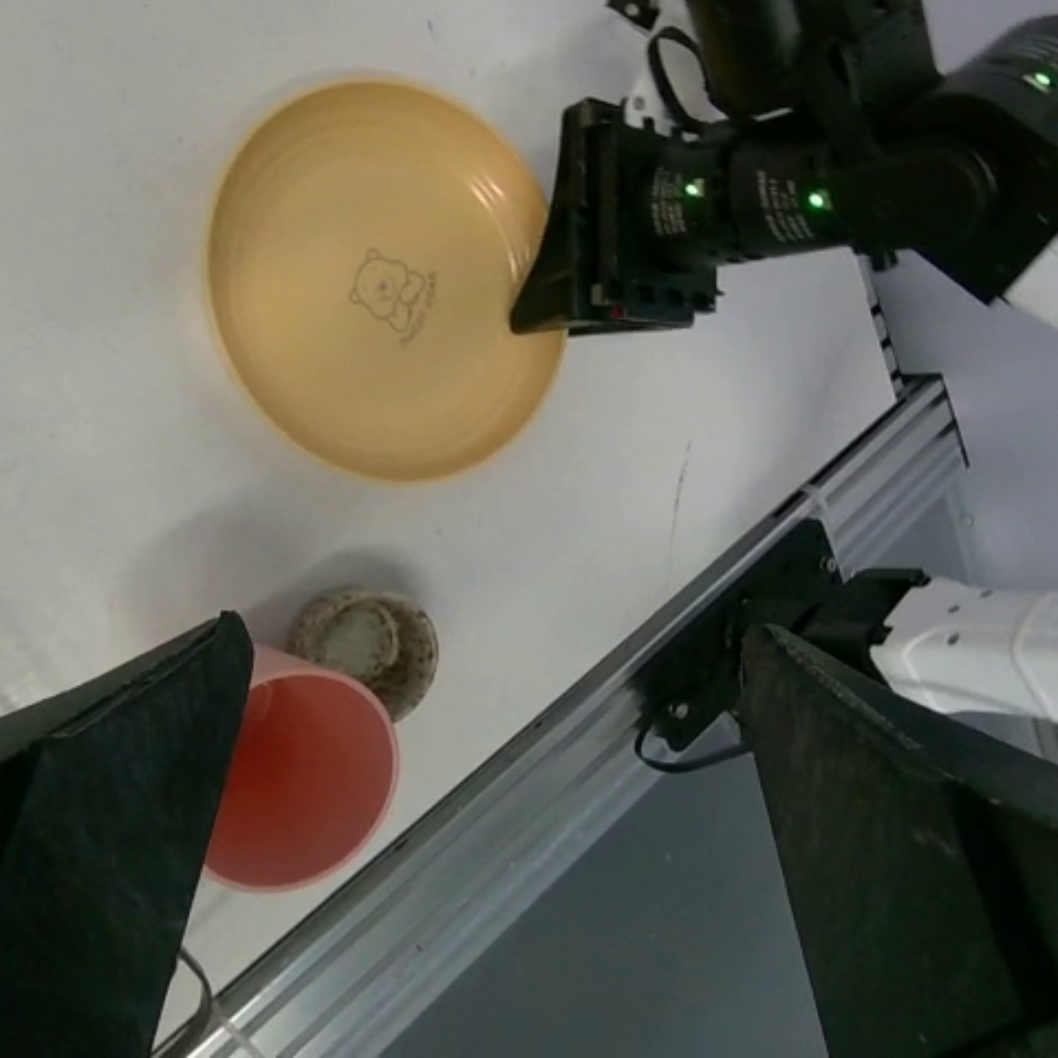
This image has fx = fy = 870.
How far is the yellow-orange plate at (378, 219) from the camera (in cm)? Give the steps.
Actual span ≈ 19.8 cm
Edges: (355, 83), (409, 478)
Apparent span = sqrt((409 - 355)^2 + (478 - 83)^2) = 399 px
Depth = focal length * actual span / apparent span = 870 * 19.8 / 399 = 43.2 cm
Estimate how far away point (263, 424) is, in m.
0.43
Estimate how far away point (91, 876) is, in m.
0.10
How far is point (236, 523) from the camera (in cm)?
42.8
